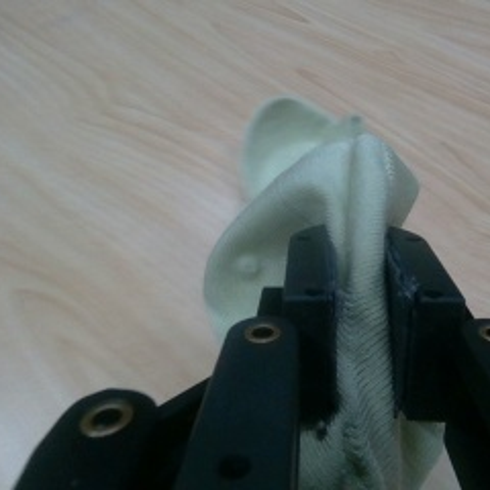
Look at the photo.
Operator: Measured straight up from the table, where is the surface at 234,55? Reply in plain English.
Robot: It's 0.0 cm up.
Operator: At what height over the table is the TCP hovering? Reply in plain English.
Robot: The tips are 9.6 cm up.
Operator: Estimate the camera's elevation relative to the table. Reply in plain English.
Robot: The camera is at 19.2 cm.
